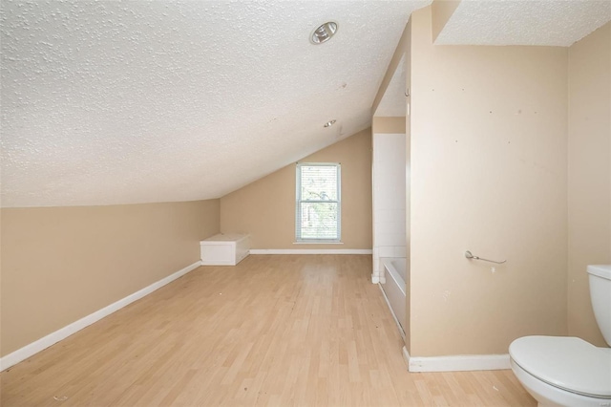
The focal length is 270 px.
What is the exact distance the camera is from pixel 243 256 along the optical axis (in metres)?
4.67

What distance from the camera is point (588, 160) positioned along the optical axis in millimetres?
1554

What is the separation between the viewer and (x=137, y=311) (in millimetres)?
2527

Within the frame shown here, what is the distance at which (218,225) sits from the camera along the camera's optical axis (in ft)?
16.4

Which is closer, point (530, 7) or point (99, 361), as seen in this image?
point (530, 7)

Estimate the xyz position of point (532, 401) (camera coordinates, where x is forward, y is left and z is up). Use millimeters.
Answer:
(1421, -1216, -1062)

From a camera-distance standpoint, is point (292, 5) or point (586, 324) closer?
point (292, 5)

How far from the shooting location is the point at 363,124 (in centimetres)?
428

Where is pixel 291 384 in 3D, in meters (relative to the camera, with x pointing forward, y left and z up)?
(1.55, 0.08, -1.06)

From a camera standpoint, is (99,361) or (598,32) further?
(99,361)

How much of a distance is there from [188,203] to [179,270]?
3.14ft

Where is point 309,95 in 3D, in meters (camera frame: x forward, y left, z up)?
(2.15, -0.03, 0.88)

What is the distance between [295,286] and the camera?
10.8 ft

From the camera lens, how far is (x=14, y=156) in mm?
1244

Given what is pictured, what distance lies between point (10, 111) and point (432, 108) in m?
2.06

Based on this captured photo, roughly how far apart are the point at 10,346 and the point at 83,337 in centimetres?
42

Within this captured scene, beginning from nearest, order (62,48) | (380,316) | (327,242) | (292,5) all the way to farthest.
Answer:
(62,48) → (292,5) → (380,316) → (327,242)

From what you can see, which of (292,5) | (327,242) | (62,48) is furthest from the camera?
(327,242)

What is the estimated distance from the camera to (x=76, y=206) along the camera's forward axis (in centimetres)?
217

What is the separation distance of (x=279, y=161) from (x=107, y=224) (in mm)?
2368

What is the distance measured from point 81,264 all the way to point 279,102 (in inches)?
83.0

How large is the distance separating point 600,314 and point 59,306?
3.43 m

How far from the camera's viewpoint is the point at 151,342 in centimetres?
201
